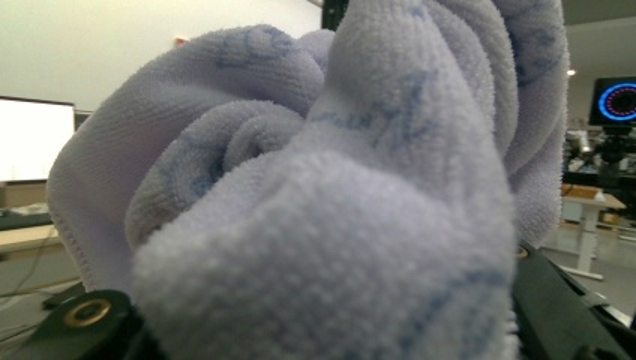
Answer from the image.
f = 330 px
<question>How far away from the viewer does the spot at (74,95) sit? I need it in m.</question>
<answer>2.23</answer>
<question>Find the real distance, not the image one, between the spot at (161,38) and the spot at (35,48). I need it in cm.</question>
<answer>85</answer>
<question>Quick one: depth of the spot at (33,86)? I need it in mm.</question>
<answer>2061</answer>
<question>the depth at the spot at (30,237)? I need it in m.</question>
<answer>1.22</answer>
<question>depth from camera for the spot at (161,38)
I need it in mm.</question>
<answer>2652</answer>
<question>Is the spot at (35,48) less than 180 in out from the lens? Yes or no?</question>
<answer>Yes.</answer>
